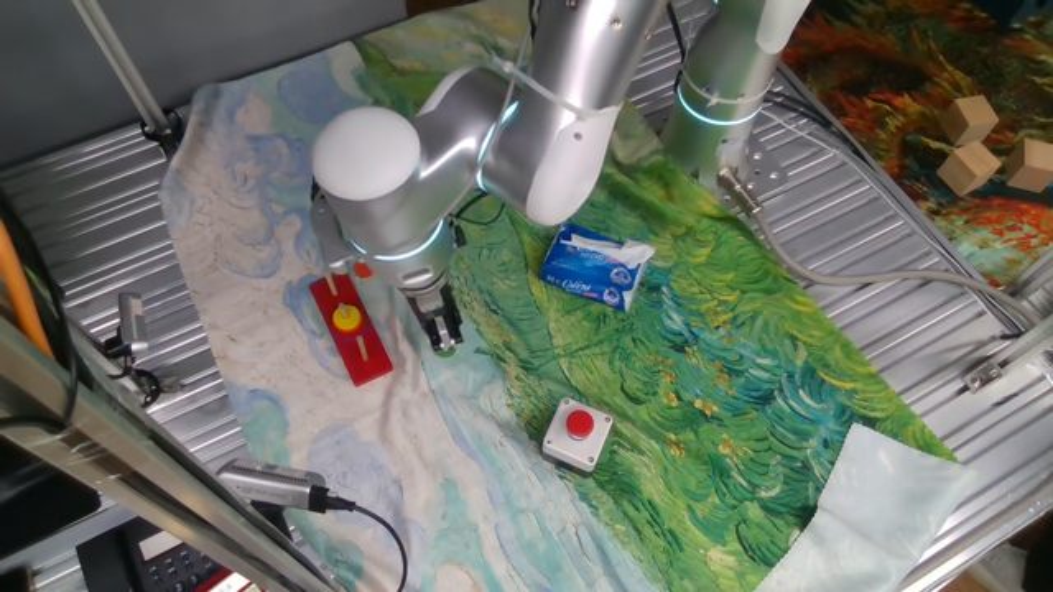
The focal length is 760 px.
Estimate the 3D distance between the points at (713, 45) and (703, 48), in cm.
2.1
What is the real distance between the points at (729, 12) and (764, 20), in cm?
4.8
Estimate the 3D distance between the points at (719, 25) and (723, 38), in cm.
1.7
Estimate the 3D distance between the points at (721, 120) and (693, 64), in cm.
9.2
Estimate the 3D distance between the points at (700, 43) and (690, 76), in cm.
5.3
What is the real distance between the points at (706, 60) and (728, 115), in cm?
9.5
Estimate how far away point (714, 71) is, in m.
1.013
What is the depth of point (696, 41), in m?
1.028
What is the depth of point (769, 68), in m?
1.007
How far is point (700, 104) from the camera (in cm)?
107.2
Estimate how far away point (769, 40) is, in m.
0.945
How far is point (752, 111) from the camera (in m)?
1.079
